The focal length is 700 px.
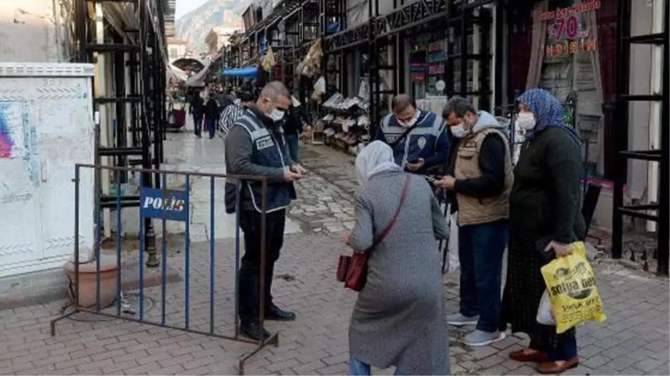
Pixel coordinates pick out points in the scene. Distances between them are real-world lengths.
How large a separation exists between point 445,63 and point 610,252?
678 cm

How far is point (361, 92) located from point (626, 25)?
11.6 meters

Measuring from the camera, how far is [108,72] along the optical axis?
10.8 m

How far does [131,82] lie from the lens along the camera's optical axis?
441 inches

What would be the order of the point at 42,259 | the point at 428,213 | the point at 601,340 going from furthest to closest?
the point at 42,259
the point at 601,340
the point at 428,213

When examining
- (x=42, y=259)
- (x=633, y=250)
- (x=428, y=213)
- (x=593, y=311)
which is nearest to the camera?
(x=428, y=213)

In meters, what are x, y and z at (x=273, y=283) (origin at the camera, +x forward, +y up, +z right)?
(6.59, -0.89, -0.57)

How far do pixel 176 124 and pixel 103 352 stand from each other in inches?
1031

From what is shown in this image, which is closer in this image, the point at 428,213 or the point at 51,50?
the point at 428,213

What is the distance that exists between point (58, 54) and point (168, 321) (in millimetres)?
2829

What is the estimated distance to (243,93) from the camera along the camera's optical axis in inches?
666

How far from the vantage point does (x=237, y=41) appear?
44750mm

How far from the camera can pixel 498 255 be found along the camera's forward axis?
4781 millimetres

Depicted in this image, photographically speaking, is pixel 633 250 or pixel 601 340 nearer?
pixel 601 340

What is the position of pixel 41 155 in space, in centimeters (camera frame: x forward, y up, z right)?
(593, 28, -247)

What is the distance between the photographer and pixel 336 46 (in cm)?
1958

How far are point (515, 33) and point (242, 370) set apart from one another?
25.9ft

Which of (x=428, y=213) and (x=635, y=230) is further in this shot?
(x=635, y=230)

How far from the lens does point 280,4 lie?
2661cm

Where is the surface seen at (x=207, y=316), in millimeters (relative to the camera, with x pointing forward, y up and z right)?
(5664, -1031, -1024)

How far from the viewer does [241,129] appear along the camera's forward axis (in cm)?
492

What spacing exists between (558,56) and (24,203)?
7015 mm

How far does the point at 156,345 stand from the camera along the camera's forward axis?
499 centimetres
